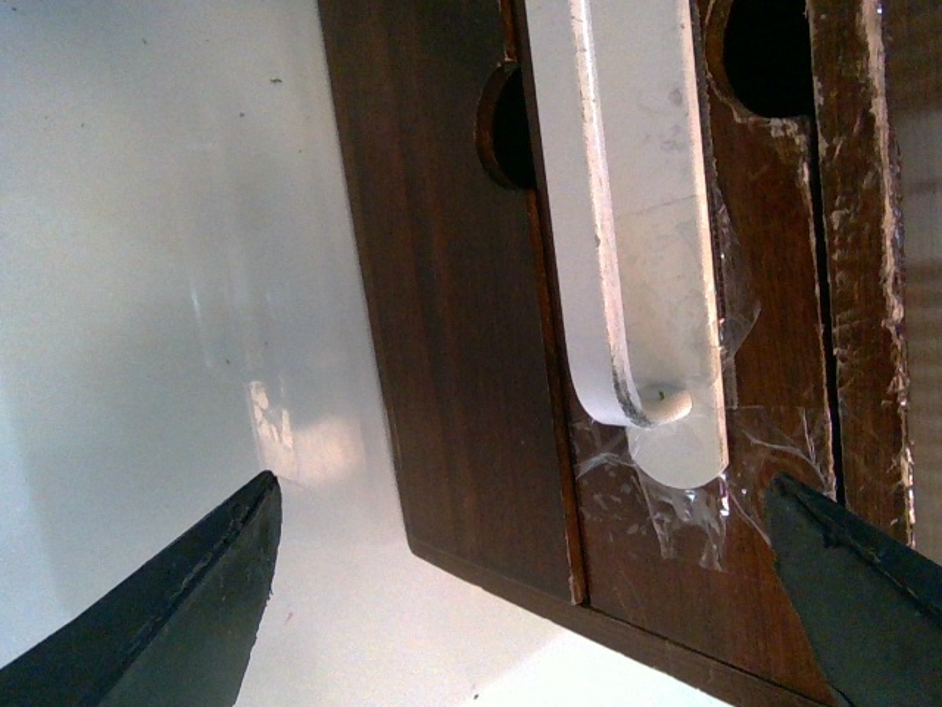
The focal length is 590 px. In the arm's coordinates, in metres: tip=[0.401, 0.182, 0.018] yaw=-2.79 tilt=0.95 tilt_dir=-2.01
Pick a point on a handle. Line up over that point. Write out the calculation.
Handle: pixel (626, 184)
Going straight down, the gripper lands at: (161, 440)
Offset right in the image ≈ 0.045 m
Offset up in the image ≈ 0.069 m
Image right, in the arm's axes = (cos(yaw), sin(yaw)) = (cos(-2.79), sin(-2.79)) = (-0.939, -0.344)
Image up, in the arm's axes = (-sin(yaw), cos(yaw)) = (0.344, -0.939)
Move = offset right * image right + offset up * image up = 0.045 * (-0.939, -0.344) + 0.069 * (0.344, -0.939) = (-0.019, -0.080) m
Target = tip + move = (0.401, 0.182) + (-0.019, -0.080) = (0.382, 0.102) m
Length of the move = sqrt((-0.019)^2 + (-0.080)^2) = 0.082 m
Already lined up (within 0.02 m)? 0.082 >= 0.02, so no
